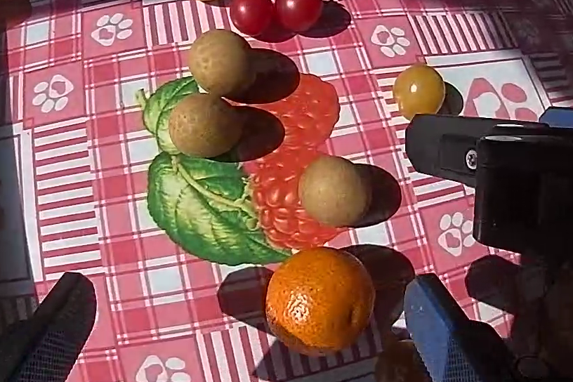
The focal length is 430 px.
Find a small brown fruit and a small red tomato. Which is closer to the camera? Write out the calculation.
Small brown fruit: at (203, 127), depth ≈ 15.1 cm
Small red tomato: at (300, 1), depth ≈ 17.9 cm
Compare the depths: 15.1 < 17.9
Closer to the camera: small brown fruit
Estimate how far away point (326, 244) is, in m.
0.164
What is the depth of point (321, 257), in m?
0.133
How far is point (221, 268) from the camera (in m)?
0.157
